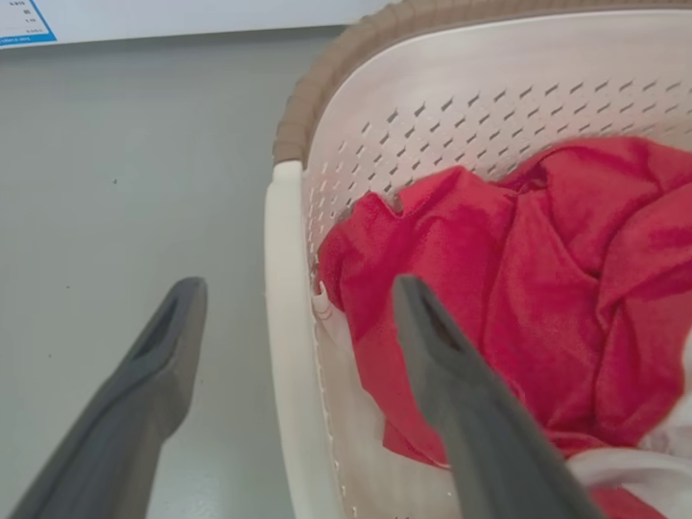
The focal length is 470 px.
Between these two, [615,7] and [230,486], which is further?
[230,486]

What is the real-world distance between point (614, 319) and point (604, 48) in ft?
0.38

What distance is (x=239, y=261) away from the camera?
291 mm

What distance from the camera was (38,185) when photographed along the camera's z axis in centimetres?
28.4

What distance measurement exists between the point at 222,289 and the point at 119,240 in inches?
2.82

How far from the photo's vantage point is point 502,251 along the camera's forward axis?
234 millimetres

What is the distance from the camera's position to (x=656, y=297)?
0.20 meters

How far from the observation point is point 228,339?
0.910ft

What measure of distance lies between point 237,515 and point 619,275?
8.94 inches

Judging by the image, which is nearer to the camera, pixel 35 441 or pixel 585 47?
pixel 585 47

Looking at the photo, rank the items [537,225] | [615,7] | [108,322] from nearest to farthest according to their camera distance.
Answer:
[615,7] → [537,225] → [108,322]

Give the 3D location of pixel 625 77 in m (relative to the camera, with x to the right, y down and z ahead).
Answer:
(0.127, -0.083, 0.219)

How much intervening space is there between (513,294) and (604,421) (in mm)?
63

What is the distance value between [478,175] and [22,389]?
27.8 cm

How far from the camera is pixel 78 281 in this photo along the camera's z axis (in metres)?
0.27

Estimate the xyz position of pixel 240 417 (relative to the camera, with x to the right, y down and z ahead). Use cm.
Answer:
(-6.0, 9.1, 26.8)

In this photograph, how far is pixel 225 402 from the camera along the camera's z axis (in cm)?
26.9

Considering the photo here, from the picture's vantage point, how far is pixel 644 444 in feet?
0.63

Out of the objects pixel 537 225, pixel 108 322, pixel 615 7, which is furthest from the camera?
pixel 108 322

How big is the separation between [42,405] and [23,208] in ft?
0.40

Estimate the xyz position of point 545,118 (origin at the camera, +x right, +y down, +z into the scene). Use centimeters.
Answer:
(9.5, -6.7, 22.9)

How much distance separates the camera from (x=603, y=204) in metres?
0.23
